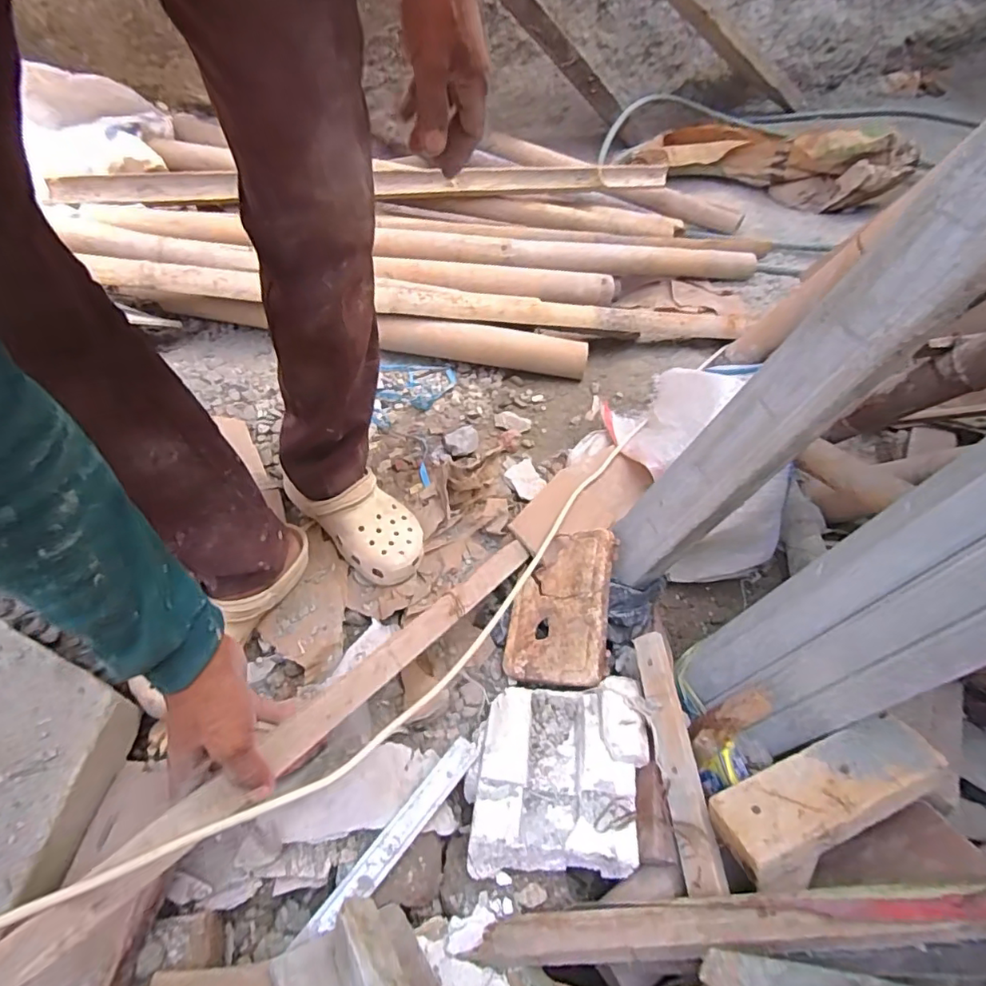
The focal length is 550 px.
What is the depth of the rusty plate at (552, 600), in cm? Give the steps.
Endpoints: (564, 536), (553, 688)
Real size ~ 18.7 cm
Apparent size = sqrt((564 - 553)**2 + (688 - 536)**2) = 152 px
Depth = focal length * real size / apparent size = 550 * 18.7 / 152 = 67.7 cm
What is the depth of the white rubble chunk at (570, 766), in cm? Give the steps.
Endpoints: (614, 677), (614, 880)
Real size ~ 20.6 cm
Apparent size = 880 - 677 = 203 px
Depth = focal length * real size / apparent size = 550 * 20.6 / 203 = 55.8 cm
